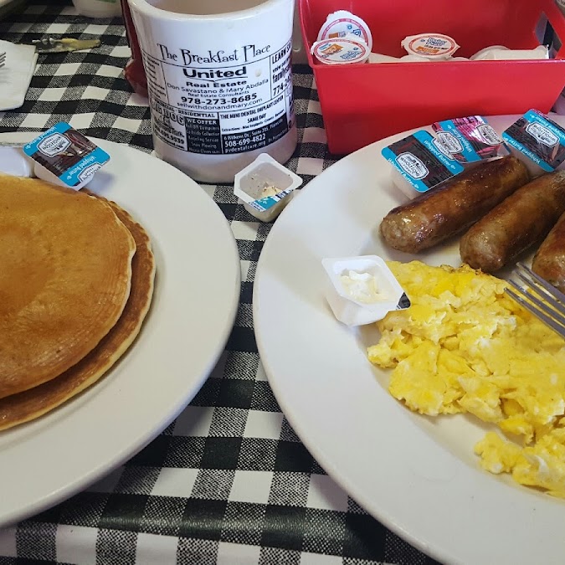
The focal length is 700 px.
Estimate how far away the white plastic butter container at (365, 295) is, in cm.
36.6
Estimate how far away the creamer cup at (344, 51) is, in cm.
46.0
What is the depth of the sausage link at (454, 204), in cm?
40.9
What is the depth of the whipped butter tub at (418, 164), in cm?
42.6
